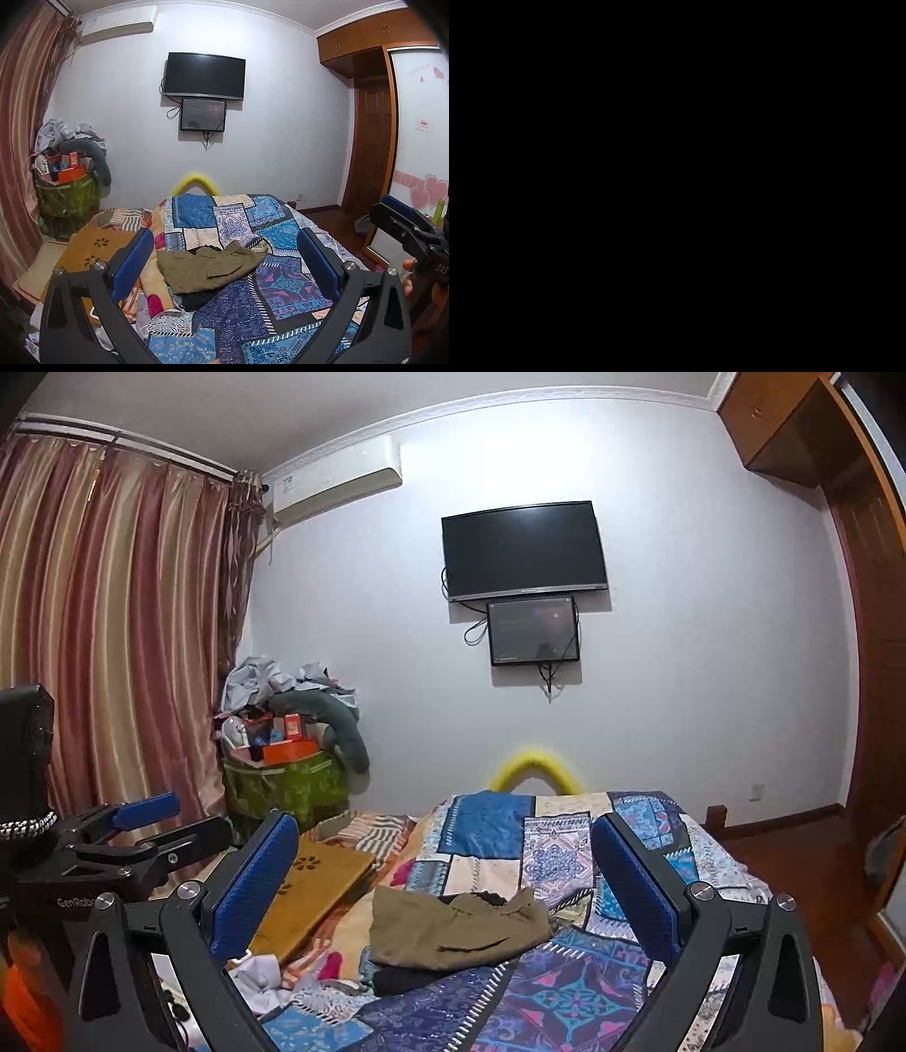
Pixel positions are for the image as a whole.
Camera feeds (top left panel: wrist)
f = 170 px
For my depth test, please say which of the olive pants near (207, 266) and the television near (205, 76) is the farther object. the television
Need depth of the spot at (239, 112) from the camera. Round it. 155 cm
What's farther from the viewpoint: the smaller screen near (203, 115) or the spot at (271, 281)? the smaller screen near (203, 115)
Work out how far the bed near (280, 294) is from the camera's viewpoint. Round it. 35 cm
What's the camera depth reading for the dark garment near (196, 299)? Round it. 40 cm
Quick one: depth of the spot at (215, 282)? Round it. 45 cm
